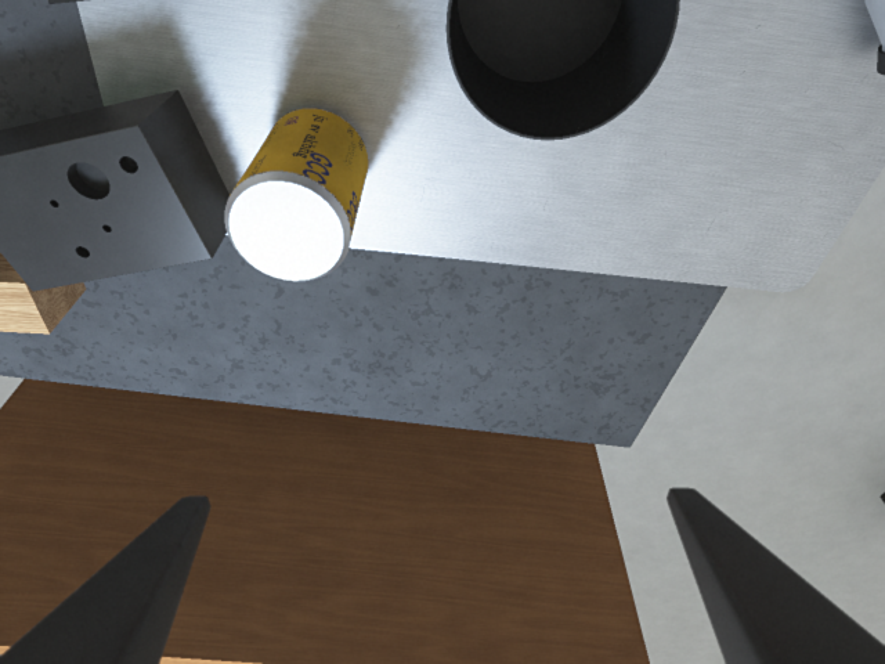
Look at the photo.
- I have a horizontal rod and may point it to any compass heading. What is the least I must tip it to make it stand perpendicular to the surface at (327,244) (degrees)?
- 90 deg
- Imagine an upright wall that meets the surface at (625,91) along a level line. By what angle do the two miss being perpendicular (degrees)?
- 88 deg
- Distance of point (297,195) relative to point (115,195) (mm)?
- 139mm
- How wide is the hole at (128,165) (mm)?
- 11mm
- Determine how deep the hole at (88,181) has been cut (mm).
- 12mm
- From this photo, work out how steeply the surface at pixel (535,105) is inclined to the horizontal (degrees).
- 86 deg
